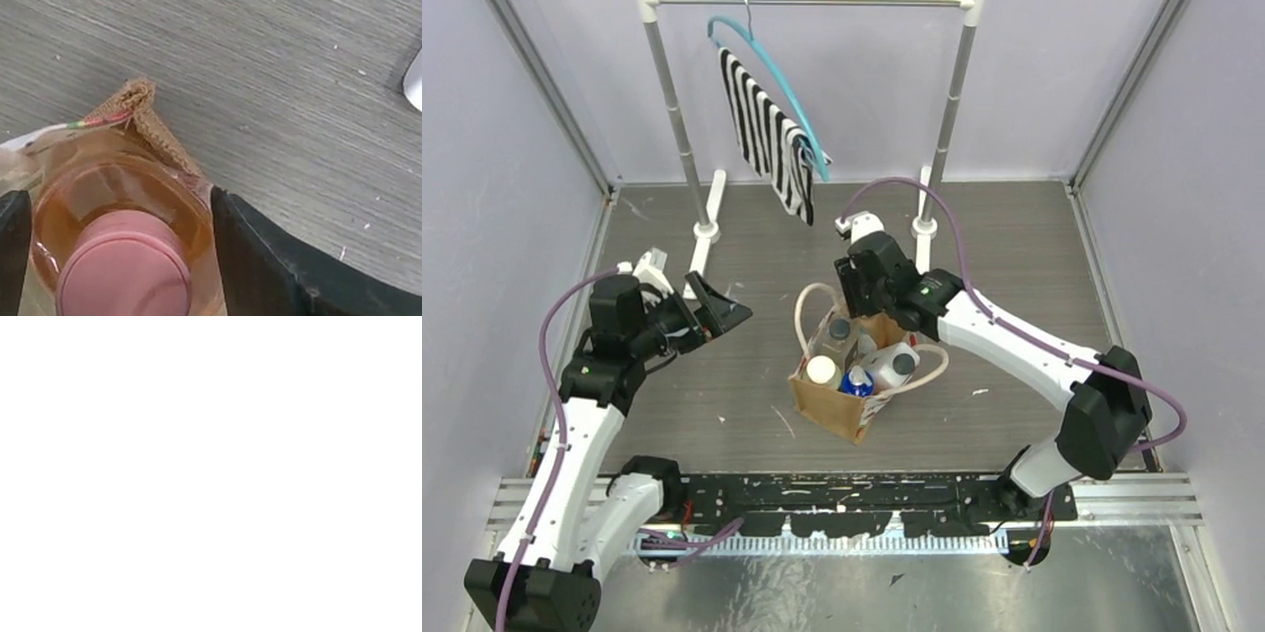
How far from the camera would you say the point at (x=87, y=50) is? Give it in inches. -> 11.9
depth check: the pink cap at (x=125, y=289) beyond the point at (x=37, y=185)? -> no
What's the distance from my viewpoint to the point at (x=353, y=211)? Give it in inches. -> 13.0
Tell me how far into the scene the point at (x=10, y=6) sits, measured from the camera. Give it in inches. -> 11.6
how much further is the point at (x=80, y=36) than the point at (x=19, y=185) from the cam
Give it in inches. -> 5.6
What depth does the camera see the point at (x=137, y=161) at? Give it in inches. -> 6.1
